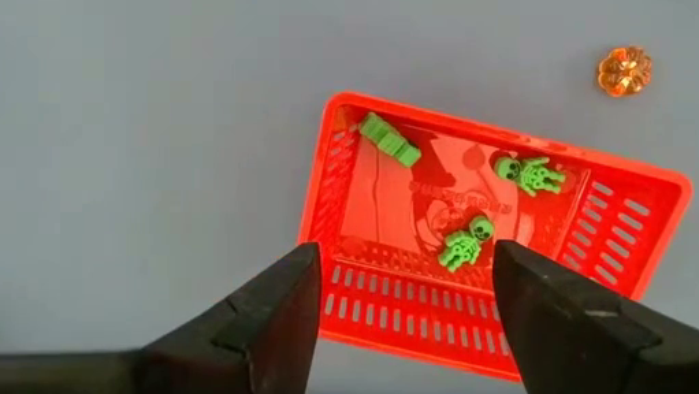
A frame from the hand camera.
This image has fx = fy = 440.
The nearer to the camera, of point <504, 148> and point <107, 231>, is point <504, 148>.
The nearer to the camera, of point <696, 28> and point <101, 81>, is point <696, 28>.
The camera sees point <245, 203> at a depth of 9.7 inches.
